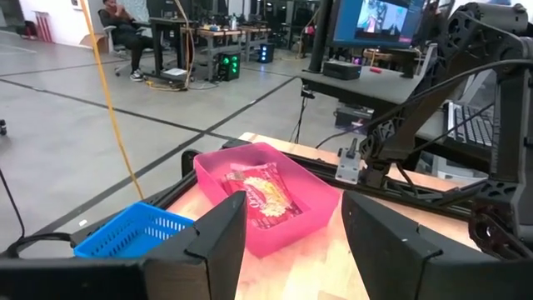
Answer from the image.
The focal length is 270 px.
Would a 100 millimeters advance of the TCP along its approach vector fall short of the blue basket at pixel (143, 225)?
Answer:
Yes
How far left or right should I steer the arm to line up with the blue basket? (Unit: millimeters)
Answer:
Left by 210 millimeters
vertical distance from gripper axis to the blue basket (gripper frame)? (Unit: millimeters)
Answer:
Down by 199 millimeters
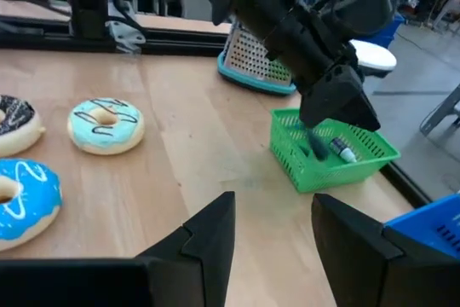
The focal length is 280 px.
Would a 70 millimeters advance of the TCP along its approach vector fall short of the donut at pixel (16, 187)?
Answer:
Yes
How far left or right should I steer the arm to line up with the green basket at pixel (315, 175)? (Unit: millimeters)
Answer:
Right by 70 millimeters
